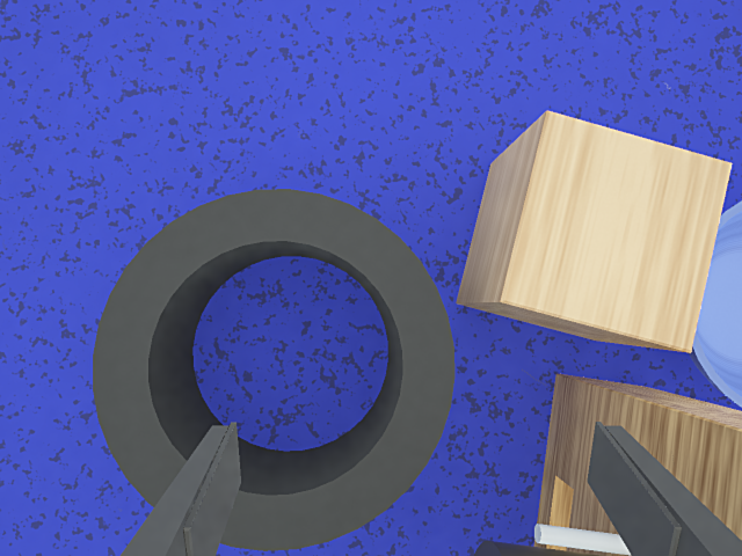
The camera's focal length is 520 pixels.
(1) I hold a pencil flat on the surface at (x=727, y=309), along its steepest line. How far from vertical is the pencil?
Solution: about 90°
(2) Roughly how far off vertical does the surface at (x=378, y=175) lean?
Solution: about 90°
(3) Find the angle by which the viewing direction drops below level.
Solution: about 85°
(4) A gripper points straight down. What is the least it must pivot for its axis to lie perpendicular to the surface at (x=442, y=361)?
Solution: about 0°
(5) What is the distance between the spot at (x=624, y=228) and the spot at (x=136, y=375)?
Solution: about 15.1 cm
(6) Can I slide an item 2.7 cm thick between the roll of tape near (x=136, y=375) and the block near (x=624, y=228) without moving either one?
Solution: no
